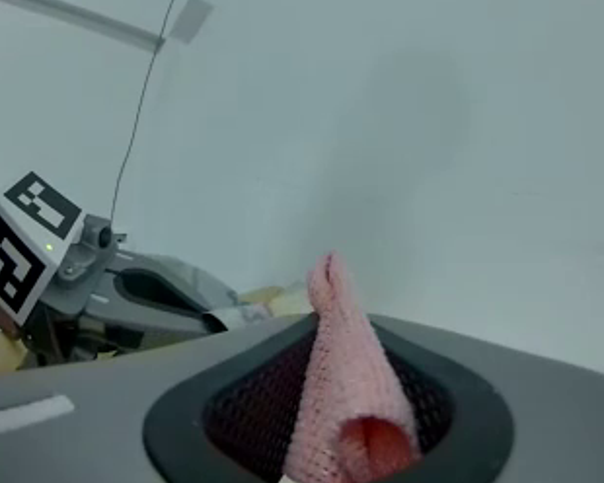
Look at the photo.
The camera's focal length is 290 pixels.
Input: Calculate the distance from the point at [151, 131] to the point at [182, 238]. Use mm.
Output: Approximately 471 mm.
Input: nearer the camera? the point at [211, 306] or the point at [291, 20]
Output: The point at [211, 306].
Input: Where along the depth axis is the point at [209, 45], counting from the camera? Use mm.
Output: Approximately 911 mm.
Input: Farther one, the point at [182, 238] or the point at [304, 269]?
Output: The point at [182, 238].
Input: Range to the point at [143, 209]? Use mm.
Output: Approximately 1192 mm.
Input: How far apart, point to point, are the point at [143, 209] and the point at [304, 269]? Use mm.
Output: Approximately 869 mm.
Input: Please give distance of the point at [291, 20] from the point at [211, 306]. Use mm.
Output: Approximately 756 mm.
